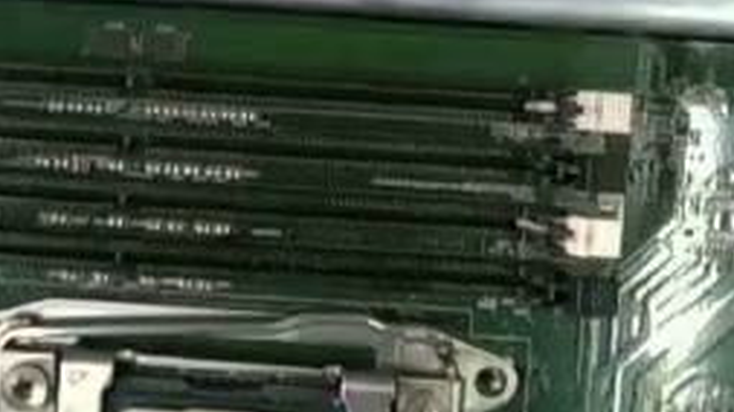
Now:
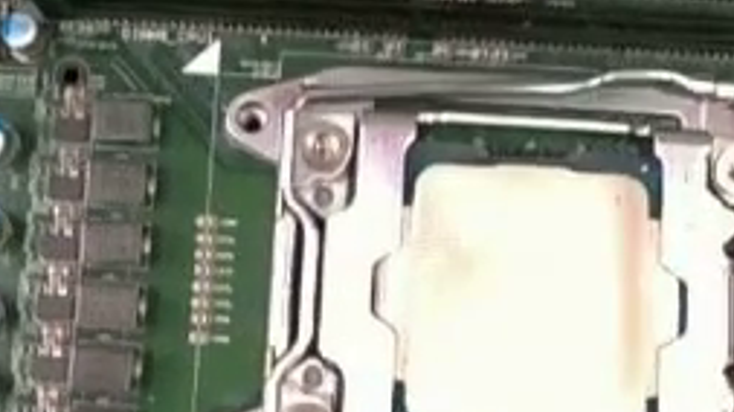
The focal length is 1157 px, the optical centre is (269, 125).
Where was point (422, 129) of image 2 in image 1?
[120, 370]
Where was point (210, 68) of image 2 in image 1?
out of view
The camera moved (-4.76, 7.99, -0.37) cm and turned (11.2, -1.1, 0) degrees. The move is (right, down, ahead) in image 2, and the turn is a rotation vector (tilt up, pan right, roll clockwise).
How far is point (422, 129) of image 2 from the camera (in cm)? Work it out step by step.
Match in image 1: (120, 370)
Lens distortion: small
Without the rotation = (120, 370) rotated by (-11.2, 1.1, 0) degrees = (134, 619)
Parallax in y = 619 - 129 = 490 px
Pixels from centre = 619 - 125 = 494 px
Depth = (focal length × move down - pixels from centre × move ahead) / parallax = (1157 × 7.99 - 494 × (-0.37)) / 490 = (9244.43 - (-182.78)) / 490 = 9427.21 / 490 = 19.2 cm
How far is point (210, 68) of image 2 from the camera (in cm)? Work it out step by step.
Match in image 1: out of view, so can't triangulate
Estimated depth ≈ 20.1 cm
